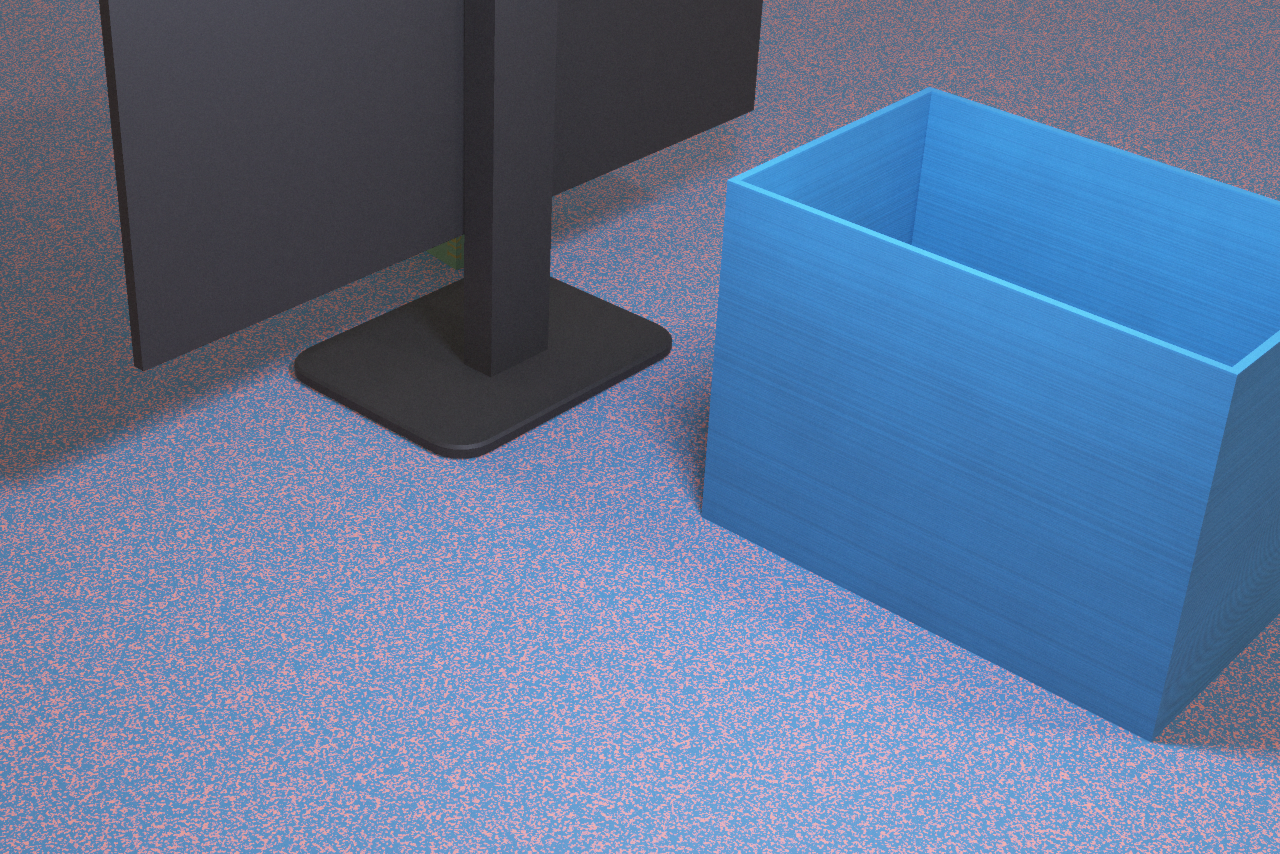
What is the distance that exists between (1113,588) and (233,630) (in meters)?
0.466

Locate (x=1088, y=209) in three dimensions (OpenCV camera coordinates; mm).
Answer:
(263, -128, 1163)

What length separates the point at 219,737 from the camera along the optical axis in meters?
0.998

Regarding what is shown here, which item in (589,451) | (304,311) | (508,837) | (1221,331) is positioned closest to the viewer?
(508,837)

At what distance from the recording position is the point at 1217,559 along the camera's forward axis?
3.280 feet

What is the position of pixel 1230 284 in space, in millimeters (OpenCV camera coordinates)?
(334, -81, 1120)

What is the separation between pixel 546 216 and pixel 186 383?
26.0cm

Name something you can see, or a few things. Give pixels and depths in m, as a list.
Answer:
- monitor [398,166]: 1.196 m

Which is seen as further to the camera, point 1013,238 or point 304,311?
point 304,311

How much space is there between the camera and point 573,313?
1383 millimetres

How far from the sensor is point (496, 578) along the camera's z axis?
3.693 ft

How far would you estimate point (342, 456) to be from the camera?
122.8 centimetres

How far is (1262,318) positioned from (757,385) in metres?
0.286

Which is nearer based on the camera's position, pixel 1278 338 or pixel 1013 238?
pixel 1278 338

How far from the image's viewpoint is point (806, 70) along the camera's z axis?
6.021 feet

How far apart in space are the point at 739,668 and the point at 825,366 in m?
0.170

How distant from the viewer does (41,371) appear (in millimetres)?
1299

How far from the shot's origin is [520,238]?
127.0 cm
